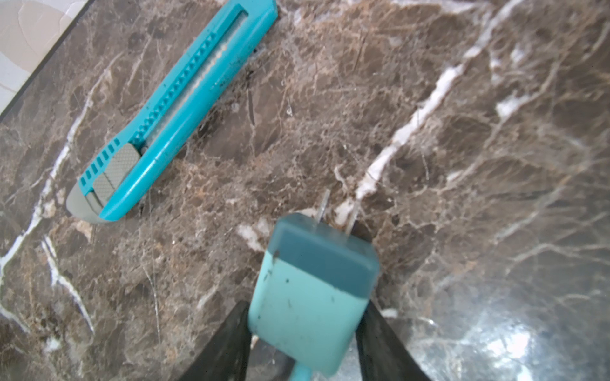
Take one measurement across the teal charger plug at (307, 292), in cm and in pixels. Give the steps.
Physical size ~ 4.0 cm
Edge pixels: (259, 274), (363, 314)
Apparent size = sqrt((363 - 259)**2 + (314 - 274)**2) = 111 px
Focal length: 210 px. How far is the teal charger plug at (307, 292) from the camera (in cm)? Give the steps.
Depth = focal length * physical size / apparent size = 210 * 4.0 / 111 = 7.6 cm
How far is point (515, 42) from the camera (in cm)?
8.5
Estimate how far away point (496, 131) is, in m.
0.086
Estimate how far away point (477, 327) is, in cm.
8.7
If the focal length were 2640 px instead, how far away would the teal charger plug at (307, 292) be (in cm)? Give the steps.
Depth = focal length * physical size / apparent size = 2640 * 4.0 / 111 = 95.1 cm
